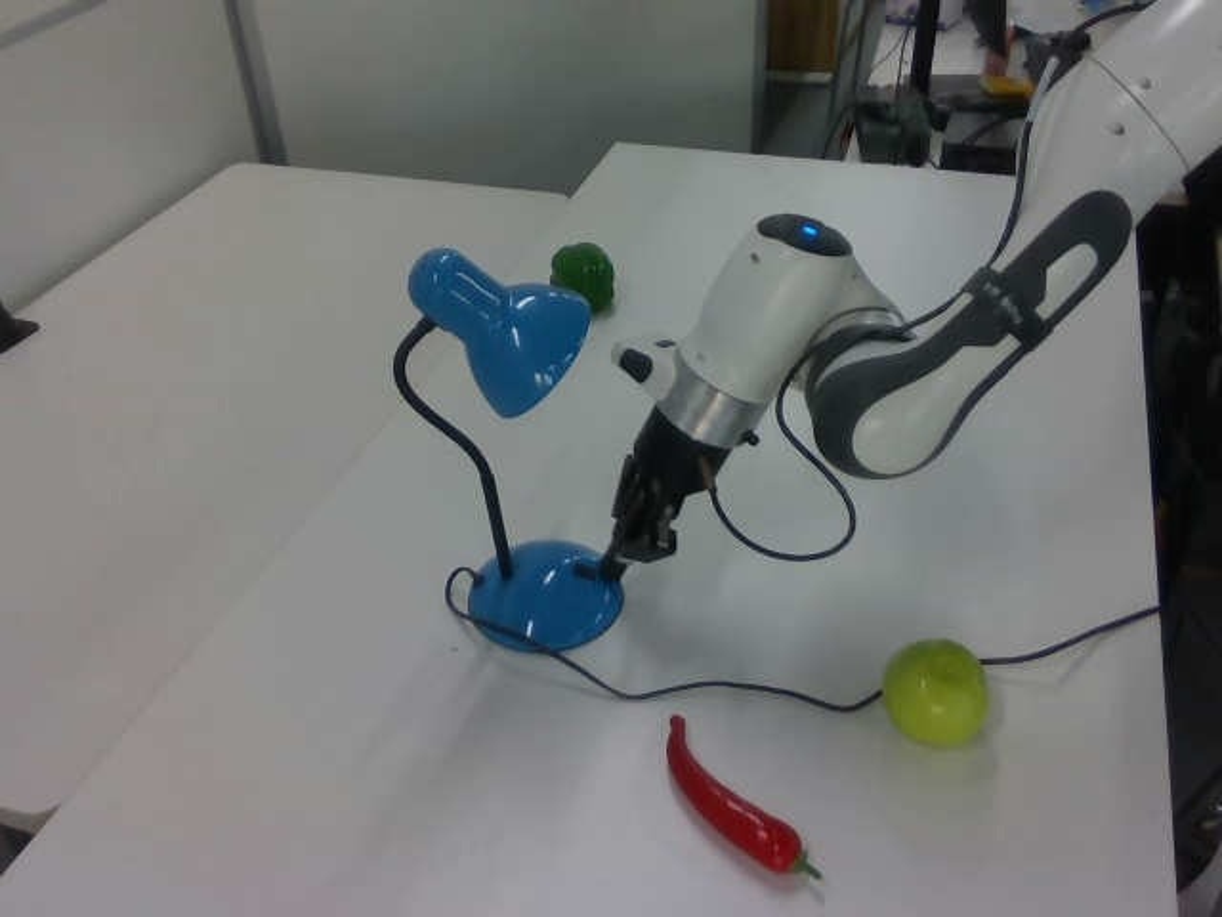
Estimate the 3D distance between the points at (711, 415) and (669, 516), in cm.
10.4
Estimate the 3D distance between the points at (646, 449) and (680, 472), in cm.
3.4
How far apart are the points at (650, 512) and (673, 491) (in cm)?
2.9
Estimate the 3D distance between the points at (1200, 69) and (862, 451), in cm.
33.1
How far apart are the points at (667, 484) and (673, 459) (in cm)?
2.3
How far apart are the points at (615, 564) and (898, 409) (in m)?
0.31
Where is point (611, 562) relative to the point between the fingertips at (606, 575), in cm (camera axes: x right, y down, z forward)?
0.5, -1.4, -2.2
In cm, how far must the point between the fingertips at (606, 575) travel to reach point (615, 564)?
2.9
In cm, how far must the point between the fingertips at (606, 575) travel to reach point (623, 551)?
6.2
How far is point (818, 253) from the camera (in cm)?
83.1
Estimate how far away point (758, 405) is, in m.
0.90
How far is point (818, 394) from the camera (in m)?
0.85
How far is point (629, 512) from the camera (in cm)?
98.2
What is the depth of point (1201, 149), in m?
0.79
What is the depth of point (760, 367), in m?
0.88
